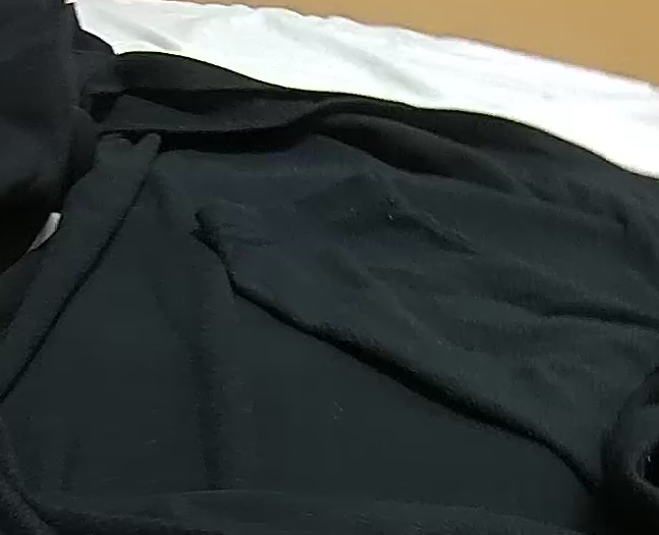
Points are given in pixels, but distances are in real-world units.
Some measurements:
A straight line from the spot at pixel x=515, y=239 to the spot at pixel x=572, y=231 would be 0.047 m long.
In camera coordinates, the spot at pixel x=656, y=115 has a depth of 0.849 m.
Of the spot at pixel x=572, y=231 and the spot at pixel x=271, y=13, the one sitting further away is the spot at pixel x=271, y=13.
From the viewpoint, the spot at pixel x=572, y=12 is farther than the spot at pixel x=243, y=212 by approximately 0.631 m.
Taking depth into account, the spot at pixel x=271, y=13 and the spot at pixel x=366, y=54 are 0.196 m apart.
